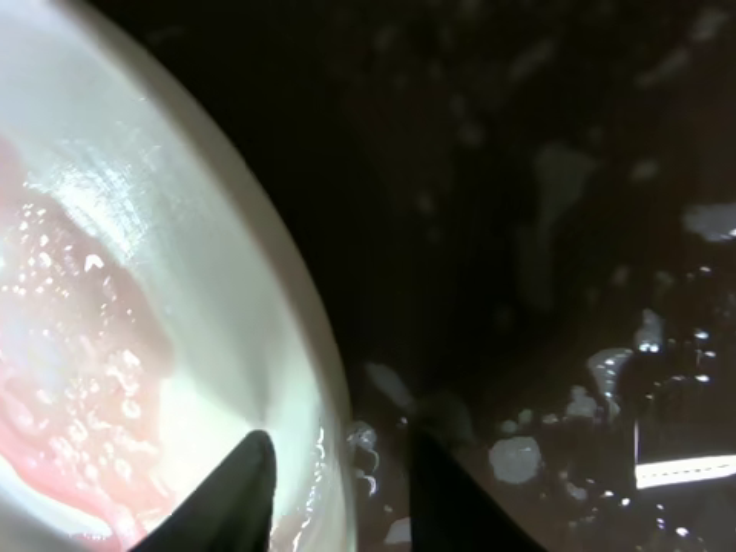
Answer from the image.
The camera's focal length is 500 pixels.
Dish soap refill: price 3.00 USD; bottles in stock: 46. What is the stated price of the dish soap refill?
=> 3.00 USD
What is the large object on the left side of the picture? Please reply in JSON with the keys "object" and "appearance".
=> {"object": "plate or shallow dish", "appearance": "pale, glossy and curved at the rim, with a wet pinkish residue on it"}
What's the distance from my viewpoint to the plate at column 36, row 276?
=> 4 inches.
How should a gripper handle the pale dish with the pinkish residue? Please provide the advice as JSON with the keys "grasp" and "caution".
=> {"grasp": "Hold it firmly by the rim and keep it level.", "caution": "The surface appears wet and may be slippery, so move it slowly."}
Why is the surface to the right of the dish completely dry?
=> It is not dry; it is wet.
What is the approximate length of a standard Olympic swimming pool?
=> 50 metres
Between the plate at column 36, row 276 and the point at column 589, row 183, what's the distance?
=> 4 inches or so.
